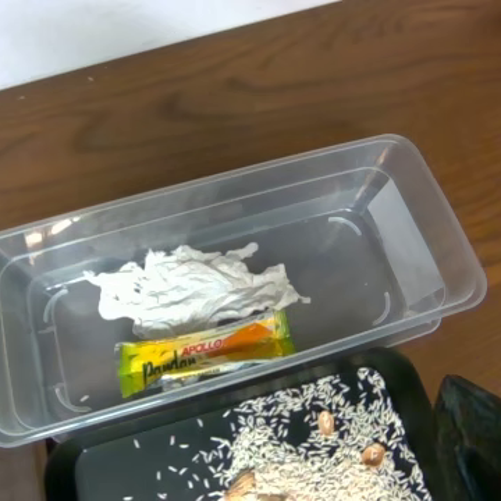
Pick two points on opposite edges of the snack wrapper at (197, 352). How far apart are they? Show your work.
Actual size ≈ 13.4 cm
Edge pixels: (118, 370), (288, 333)
Size in the image = √((288 − 118)² + (370 − 333)²) = 174 px
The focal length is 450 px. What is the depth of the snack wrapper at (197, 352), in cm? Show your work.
Distance from the camera = focal length × actual size ÷ size in the image = 450 × 13.4 ÷ 174 = 34.7 cm
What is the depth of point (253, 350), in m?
0.350
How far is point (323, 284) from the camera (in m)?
0.389
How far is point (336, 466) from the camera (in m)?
0.338
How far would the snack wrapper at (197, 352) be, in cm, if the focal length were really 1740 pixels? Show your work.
Distance from the camera = focal length × actual size ÷ size in the image = 1740 × 13.4 ÷ 174 = 134.0 cm
